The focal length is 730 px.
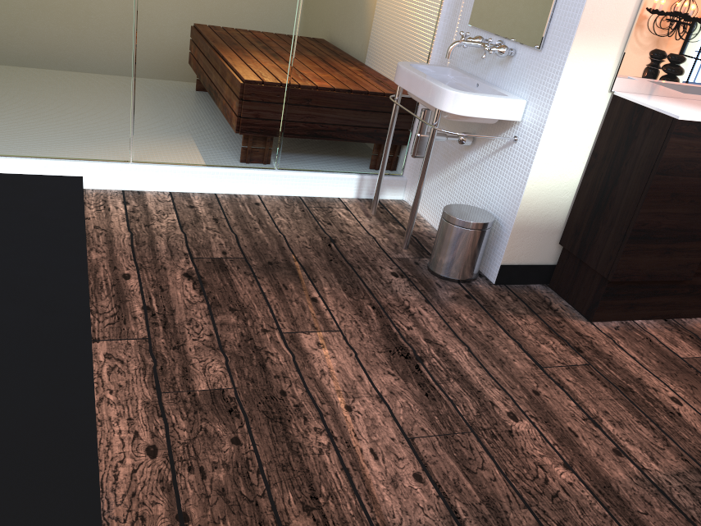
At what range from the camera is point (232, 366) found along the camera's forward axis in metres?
2.22

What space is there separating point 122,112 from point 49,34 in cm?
42

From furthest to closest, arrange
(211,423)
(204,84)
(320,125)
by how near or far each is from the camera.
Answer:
(320,125)
(204,84)
(211,423)

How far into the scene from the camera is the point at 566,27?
2.66 m

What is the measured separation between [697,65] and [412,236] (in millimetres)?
1385

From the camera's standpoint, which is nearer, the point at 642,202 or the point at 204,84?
the point at 642,202

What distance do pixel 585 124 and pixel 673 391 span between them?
1.06 m

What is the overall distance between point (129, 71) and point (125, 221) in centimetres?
66

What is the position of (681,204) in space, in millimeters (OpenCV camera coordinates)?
(1227, -216, 2669)

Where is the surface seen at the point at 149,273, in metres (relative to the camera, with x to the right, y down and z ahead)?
(-0.74, 0.04, 2.69)

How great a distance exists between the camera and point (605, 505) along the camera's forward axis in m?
1.90

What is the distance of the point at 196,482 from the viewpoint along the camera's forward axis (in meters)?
1.75

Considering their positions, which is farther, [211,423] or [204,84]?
[204,84]

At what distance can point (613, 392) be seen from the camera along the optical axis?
2418 mm

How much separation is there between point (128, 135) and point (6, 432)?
285cm

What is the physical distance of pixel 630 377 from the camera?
253 centimetres

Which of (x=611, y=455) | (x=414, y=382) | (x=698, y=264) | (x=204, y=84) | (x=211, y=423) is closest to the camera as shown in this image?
(x=211, y=423)

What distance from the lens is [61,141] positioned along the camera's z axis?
10.6 ft

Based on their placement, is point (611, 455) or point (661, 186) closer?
point (611, 455)

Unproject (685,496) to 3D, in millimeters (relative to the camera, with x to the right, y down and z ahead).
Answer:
(932, 647, 1981)

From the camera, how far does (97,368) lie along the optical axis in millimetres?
2103

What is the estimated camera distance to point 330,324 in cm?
254

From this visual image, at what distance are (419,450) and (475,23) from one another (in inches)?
80.4
